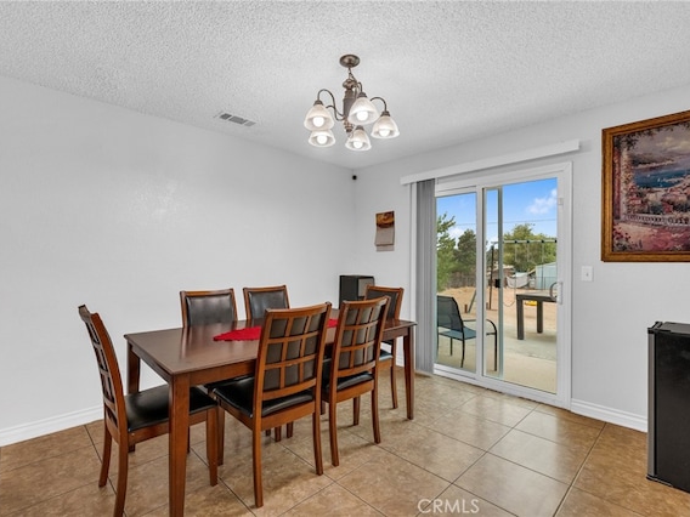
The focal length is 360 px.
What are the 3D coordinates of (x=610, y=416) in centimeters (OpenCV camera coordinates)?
(205, 123, 287)

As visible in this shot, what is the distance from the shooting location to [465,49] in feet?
7.05

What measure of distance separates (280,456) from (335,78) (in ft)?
8.25

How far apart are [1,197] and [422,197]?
3.67m

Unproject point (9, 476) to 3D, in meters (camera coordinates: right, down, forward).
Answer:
(-1.95, 1.26, 2.01)

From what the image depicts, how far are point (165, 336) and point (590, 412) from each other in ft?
10.8

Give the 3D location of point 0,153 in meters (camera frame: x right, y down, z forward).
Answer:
(-2.34, -0.71, 2.35)

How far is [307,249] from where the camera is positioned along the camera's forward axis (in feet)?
14.1

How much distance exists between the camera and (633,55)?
223 cm

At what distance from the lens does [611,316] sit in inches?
114

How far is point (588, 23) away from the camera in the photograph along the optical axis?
194cm

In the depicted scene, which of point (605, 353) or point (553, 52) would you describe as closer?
point (553, 52)

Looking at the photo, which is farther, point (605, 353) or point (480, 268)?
point (480, 268)

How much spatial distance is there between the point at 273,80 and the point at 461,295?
2.77 meters

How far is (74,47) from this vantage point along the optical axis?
2.08 metres

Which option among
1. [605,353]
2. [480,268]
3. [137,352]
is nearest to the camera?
[137,352]

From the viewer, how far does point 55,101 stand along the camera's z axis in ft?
8.45

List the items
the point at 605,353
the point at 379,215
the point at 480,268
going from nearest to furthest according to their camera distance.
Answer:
1. the point at 605,353
2. the point at 480,268
3. the point at 379,215

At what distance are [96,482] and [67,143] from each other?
7.66 ft

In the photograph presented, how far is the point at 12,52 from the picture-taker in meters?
2.12

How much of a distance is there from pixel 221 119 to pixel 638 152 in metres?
3.36

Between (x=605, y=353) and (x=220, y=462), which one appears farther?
(x=605, y=353)

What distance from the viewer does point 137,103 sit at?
2.84 m
